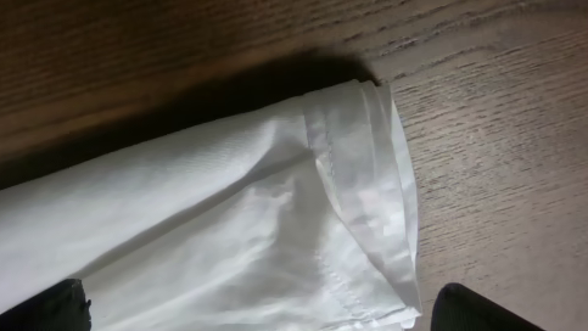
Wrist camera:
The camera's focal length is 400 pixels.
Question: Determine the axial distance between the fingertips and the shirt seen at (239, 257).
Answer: Around 46 mm forward.

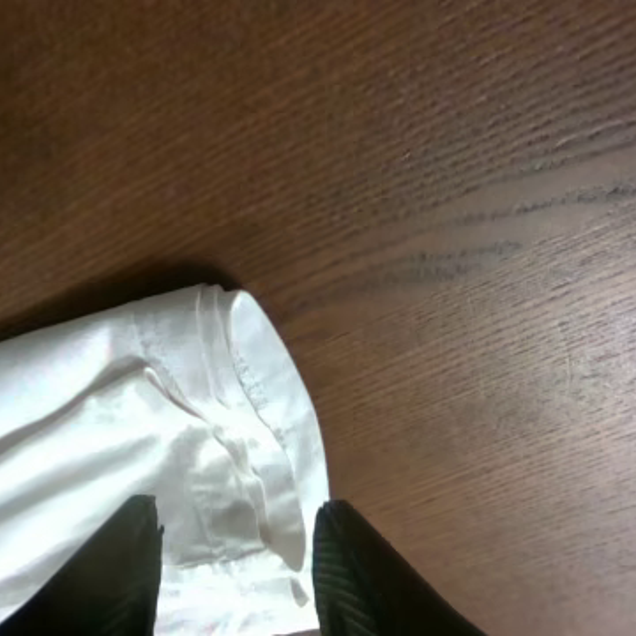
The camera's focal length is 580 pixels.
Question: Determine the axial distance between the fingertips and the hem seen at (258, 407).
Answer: Around 80 mm forward.

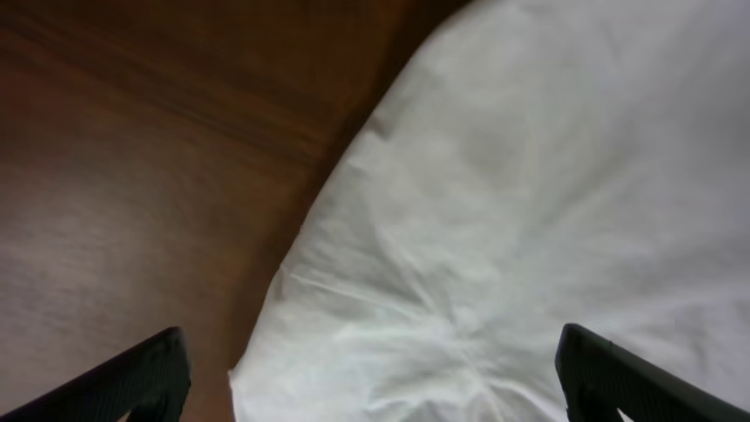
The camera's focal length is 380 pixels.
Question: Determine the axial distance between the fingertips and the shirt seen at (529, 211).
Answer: Around 108 mm forward.

